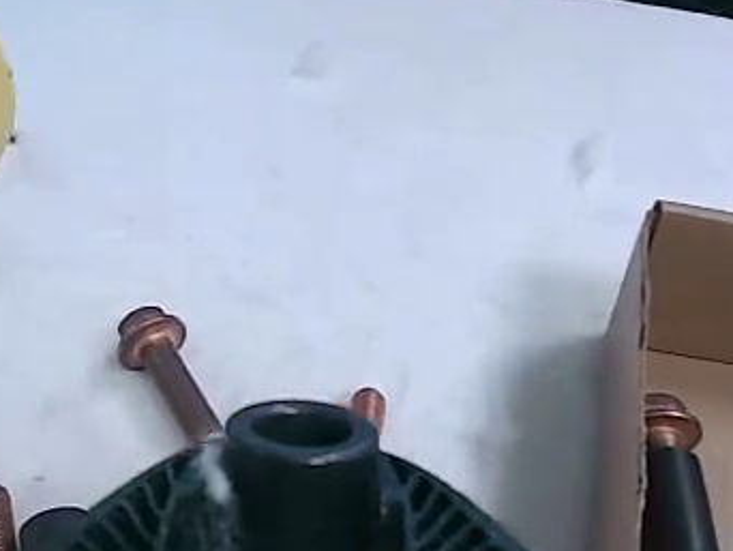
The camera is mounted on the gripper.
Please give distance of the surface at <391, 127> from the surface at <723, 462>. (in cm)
16.8 centimeters
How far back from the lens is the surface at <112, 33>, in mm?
397 millimeters
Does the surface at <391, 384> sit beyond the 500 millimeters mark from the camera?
No
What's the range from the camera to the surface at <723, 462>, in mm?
258 millimeters
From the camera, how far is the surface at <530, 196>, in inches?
13.2 inches
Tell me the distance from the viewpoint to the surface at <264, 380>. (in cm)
27.0 centimeters
